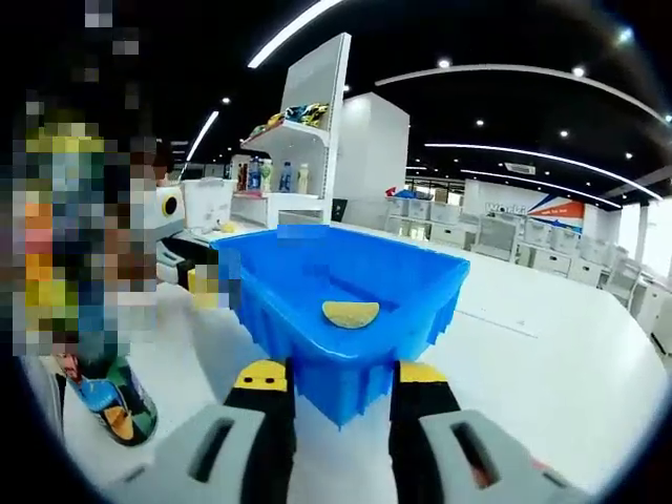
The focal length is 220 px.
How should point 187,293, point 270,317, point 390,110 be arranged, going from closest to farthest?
point 270,317, point 187,293, point 390,110

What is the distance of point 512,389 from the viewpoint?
0.154 m

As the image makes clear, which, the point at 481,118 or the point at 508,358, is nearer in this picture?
the point at 508,358

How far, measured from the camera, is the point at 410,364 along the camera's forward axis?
0.295 feet

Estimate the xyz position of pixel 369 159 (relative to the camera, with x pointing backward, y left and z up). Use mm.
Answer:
(-2679, -278, 1227)

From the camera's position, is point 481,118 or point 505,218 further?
point 481,118

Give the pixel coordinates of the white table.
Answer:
[546, 348]

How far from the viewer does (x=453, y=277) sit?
145mm

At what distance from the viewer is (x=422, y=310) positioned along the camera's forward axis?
10.7cm

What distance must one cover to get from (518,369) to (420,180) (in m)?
6.031

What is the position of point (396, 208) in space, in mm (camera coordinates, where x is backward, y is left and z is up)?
(-2616, -594, 552)

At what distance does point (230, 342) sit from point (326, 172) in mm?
1064

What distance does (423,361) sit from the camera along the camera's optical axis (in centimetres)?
21.8

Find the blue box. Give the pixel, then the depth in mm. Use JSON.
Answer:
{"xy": [352, 352], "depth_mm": 78}

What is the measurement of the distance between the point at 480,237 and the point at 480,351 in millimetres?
2066

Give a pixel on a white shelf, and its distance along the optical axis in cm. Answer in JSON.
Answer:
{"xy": [305, 137], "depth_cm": 105.2}

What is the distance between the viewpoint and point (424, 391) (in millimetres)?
71

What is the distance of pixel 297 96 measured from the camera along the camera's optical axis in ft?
4.182

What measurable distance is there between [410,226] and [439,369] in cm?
249.8

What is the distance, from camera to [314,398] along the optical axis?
0.102 meters
